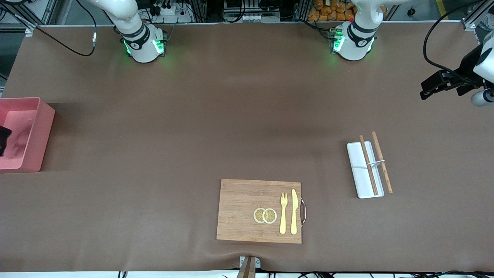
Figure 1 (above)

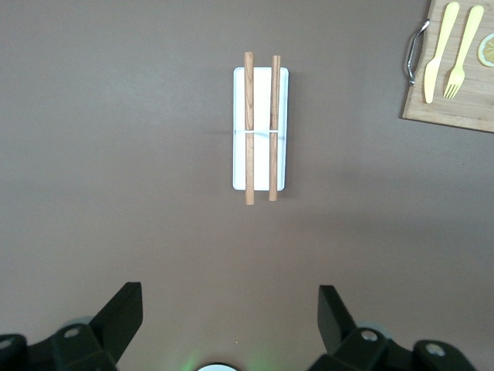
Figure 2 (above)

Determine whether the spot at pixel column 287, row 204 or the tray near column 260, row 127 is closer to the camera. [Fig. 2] The tray near column 260, row 127 is closest.
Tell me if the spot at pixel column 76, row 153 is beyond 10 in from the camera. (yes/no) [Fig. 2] yes
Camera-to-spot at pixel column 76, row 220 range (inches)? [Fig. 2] The depth is 25.9 in.
